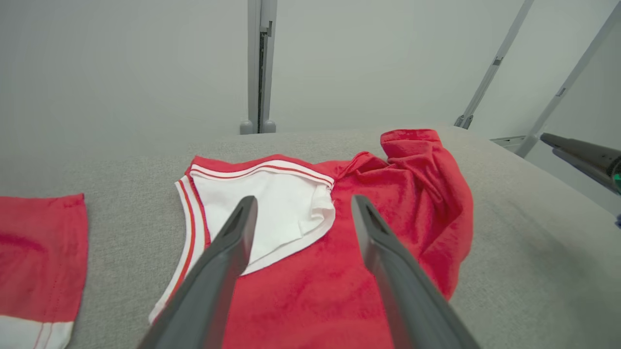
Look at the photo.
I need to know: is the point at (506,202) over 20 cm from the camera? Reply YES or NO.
YES

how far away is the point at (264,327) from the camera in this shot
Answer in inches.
6.2 in

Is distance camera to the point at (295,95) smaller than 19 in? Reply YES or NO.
NO

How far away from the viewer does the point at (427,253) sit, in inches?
8.1 in

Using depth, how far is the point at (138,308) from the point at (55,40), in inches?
23.7 in

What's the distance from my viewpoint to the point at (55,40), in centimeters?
43.8 cm

